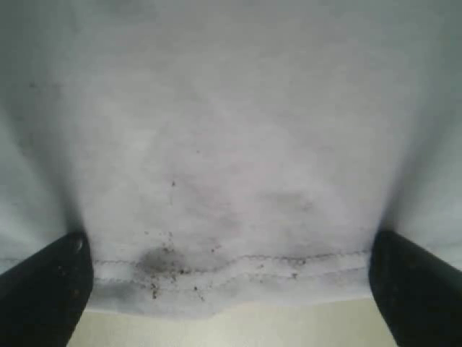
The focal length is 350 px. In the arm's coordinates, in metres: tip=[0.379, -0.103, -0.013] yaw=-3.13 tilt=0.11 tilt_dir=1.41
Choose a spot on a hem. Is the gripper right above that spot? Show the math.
Hem: at (231, 262)
Spot straight below the gripper: (234, 259)
Error right in the image ≈ -0.001 m
Error up in the image ≈ -0.001 m
Image right, in the arm's axes = (cos(yaw), sin(yaw)) = (cos(-3.13), sin(-3.13)) = (-1.000, -0.012)
Image up, in the arm's axes = (-sin(yaw), cos(yaw)) = (0.012, -1.000)
Move = error right × image right + error up × image up = -0.001 × (-1.000, -0.012) + (-0.001) × (0.012, -1.000) = (0.001, 0.001) m
New position = tip + move = (0.379, -0.103) + (0.001, 0.001) = (0.380, -0.102) m
Length of the move = √(0.001² + 0.001²) = 0.001 m
Lined up (within 0.02 m)? 0.001 < 0.02, so yes
